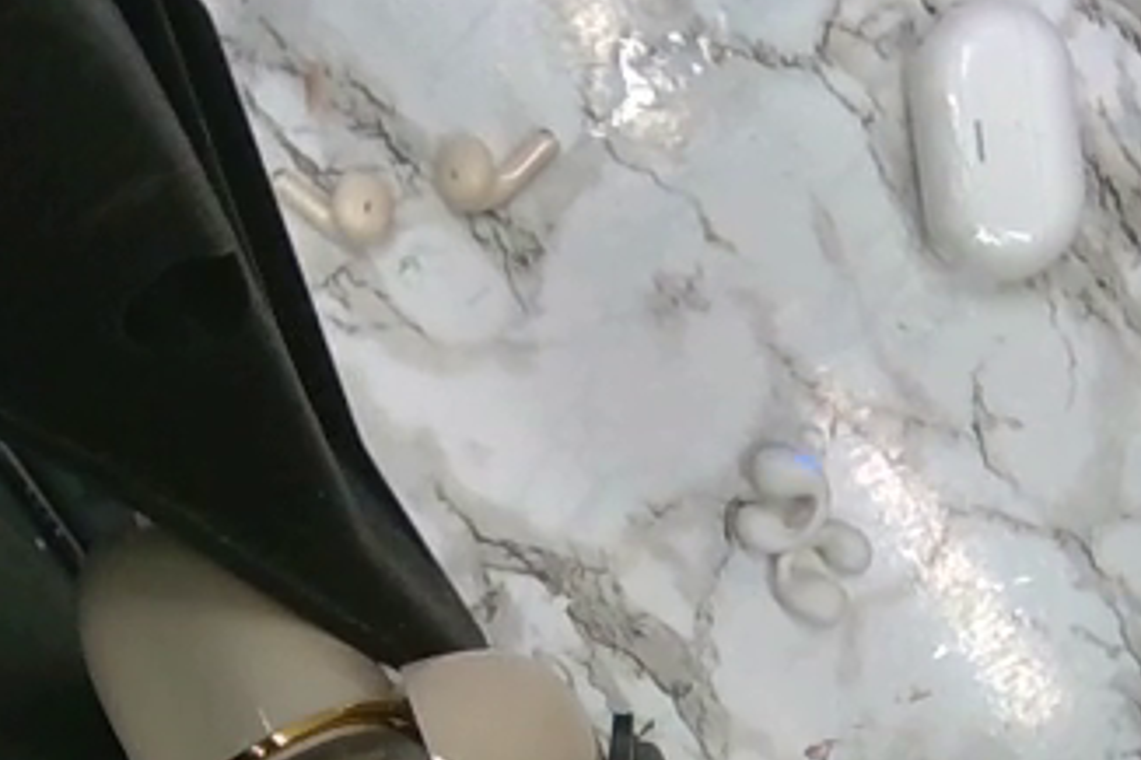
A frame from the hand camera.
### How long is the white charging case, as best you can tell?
roughly 2.6 inches

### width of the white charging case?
roughly 1.5 inches

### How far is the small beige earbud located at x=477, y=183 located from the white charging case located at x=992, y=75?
roughly 5.0 inches

